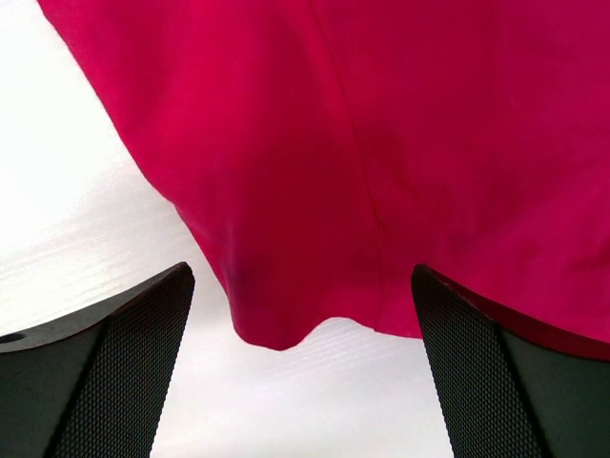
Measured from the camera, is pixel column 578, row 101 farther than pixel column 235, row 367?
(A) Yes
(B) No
(B) No
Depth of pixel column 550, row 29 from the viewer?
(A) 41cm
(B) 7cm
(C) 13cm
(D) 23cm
(C) 13cm
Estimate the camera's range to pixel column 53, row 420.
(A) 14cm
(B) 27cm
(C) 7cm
(C) 7cm
